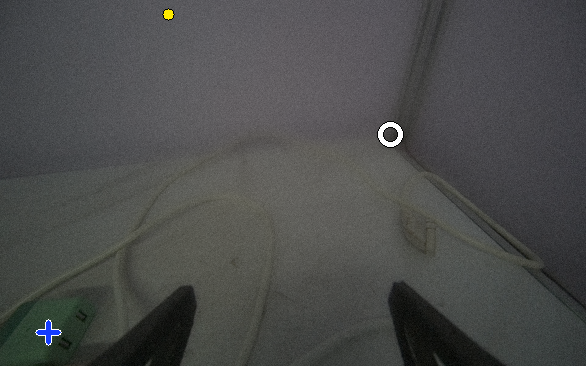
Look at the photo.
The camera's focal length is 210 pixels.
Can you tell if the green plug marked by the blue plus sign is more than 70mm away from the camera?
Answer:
yes
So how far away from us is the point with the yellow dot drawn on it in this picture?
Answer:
298mm
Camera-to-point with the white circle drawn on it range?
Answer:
461mm
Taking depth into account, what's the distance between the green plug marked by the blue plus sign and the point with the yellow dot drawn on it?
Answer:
360mm
